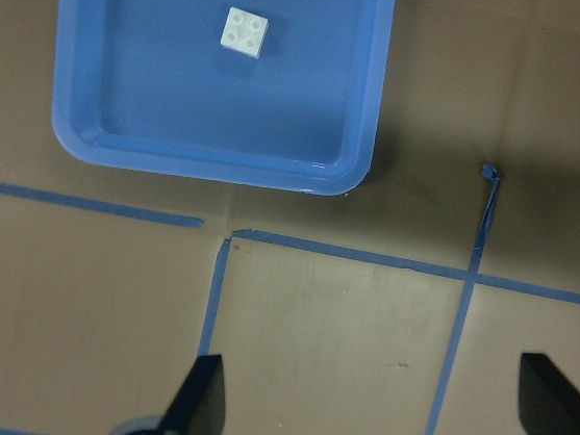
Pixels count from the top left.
Compared with the blue tray at (151, 97), which side is the white block at (244, 33) on in the image, left or right? right
In terms of width, is the white block at (244, 33) smaller than 2 cm? no
